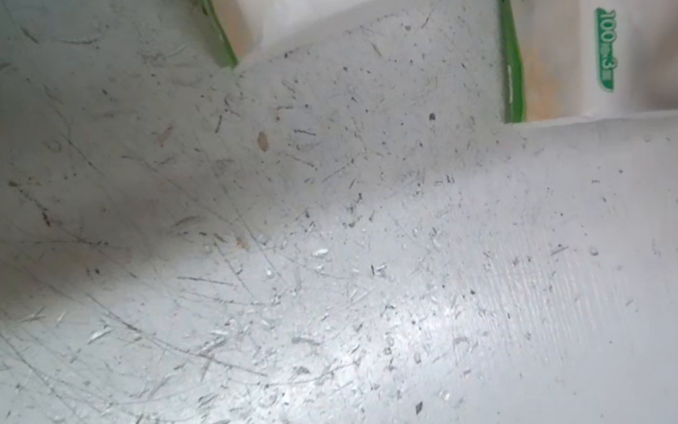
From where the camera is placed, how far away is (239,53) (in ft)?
0.533

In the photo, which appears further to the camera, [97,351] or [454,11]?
[454,11]

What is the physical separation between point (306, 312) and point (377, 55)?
0.095 metres

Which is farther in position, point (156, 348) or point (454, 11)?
point (454, 11)

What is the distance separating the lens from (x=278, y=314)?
205 mm

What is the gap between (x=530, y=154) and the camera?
23.2 centimetres

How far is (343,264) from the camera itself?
8.29 inches

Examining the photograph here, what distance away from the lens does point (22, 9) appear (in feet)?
0.576

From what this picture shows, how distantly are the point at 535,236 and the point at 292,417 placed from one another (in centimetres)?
12.2

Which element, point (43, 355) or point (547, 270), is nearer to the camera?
point (43, 355)

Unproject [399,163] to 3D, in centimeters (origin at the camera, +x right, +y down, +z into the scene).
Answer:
(2.5, -1.8, 21.4)

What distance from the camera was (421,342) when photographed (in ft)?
0.730

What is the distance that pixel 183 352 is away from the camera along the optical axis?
197mm

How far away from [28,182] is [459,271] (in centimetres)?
15.3

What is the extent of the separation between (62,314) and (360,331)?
0.322ft

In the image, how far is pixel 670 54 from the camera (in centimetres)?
18.3

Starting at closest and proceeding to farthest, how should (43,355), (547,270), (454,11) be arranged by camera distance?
1. (43,355)
2. (454,11)
3. (547,270)

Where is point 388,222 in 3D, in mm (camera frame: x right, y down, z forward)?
(21, 3, 214)

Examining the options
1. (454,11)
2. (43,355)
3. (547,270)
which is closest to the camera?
(43,355)

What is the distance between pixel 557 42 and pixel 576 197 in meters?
0.080

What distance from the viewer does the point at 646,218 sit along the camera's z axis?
0.254 meters

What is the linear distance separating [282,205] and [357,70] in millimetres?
56

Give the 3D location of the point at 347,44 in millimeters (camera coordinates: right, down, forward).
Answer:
(4, -60, 205)
